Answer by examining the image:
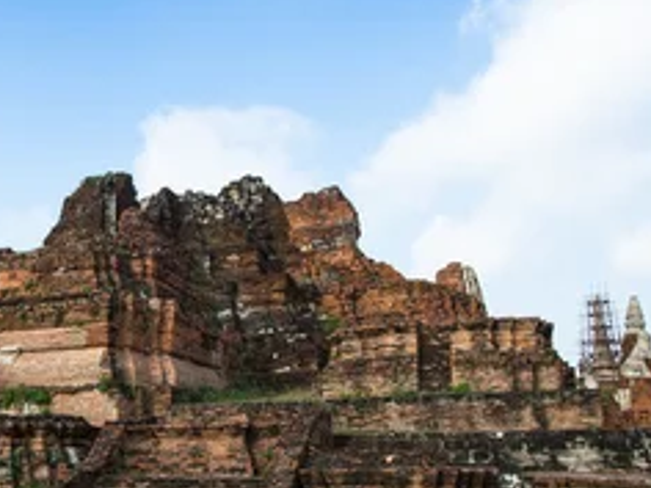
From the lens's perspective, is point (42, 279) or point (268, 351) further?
point (268, 351)

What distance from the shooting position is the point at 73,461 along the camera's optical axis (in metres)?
13.3

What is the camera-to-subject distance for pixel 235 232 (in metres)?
28.8

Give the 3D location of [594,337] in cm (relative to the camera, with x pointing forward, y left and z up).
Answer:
(3970, -1166, -417)

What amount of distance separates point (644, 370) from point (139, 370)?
15.3 meters

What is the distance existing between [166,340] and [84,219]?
534 inches

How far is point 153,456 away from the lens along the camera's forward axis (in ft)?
44.5

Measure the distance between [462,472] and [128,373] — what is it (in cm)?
779

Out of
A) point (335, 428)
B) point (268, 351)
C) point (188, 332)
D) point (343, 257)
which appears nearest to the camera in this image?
point (335, 428)

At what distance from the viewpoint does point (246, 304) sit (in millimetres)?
25850

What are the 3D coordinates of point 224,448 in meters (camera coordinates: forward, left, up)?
(13.46, 1.57, -3.16)

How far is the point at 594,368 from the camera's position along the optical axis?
91.8ft

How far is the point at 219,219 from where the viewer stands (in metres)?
29.7

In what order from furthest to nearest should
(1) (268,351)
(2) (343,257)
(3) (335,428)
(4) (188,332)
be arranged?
(2) (343,257), (1) (268,351), (4) (188,332), (3) (335,428)

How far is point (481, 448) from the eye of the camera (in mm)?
13208

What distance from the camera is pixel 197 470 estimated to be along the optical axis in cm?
1332

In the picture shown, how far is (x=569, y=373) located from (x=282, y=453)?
8.11m

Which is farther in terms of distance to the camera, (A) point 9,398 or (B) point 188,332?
(B) point 188,332

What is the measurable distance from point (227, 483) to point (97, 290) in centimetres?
619

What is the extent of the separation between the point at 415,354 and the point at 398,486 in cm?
618

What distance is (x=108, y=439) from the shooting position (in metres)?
13.5

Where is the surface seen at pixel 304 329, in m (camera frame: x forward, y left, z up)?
(24.38, 0.62, -2.39)

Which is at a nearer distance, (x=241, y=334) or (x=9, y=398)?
(x=9, y=398)
